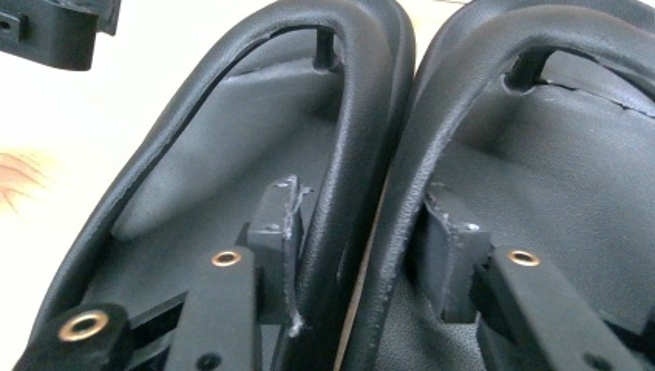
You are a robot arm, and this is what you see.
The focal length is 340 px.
If you measured from the camera, would the spot at <467, 214> or the spot at <312, 23> be closer? the spot at <467, 214>
How far from the spot at <550, 96> is the spot at <465, 271>? approx. 4 in
Has the spot at <150, 116> got more than 4.4 in of space between it and the camera? yes
